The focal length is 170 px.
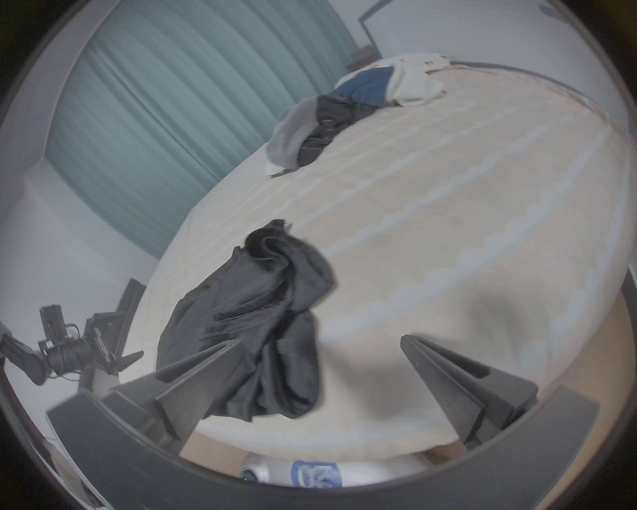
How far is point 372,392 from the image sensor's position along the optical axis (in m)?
0.09

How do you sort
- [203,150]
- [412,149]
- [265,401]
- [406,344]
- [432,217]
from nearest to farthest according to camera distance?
[406,344]
[265,401]
[432,217]
[412,149]
[203,150]

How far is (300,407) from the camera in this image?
9.9 cm

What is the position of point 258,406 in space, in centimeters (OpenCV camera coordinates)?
(-5.0, 12.7, 11.1)

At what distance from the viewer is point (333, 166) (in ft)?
0.93

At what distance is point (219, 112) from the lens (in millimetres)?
1034

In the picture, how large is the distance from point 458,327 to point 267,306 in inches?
6.36

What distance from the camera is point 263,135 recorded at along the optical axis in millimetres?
1265

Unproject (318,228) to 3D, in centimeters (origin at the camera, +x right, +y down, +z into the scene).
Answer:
(0.0, -3.3, 21.1)

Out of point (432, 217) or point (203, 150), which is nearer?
point (432, 217)

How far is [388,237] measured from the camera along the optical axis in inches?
5.94

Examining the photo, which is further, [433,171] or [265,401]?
[433,171]

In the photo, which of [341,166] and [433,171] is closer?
[433,171]

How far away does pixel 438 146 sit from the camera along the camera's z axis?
178mm

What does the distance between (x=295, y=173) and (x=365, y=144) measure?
0.529ft

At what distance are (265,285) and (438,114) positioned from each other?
16.07 inches

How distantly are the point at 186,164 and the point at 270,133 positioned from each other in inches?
33.47

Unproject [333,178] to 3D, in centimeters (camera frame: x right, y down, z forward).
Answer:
(2.5, -12.2, 26.0)

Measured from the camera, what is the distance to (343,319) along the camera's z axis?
131 millimetres

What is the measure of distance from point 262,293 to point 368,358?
120mm

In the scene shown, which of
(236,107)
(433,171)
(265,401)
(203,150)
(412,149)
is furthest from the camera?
(203,150)

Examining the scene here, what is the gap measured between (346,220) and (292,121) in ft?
0.99

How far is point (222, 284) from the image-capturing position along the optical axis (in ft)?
0.77
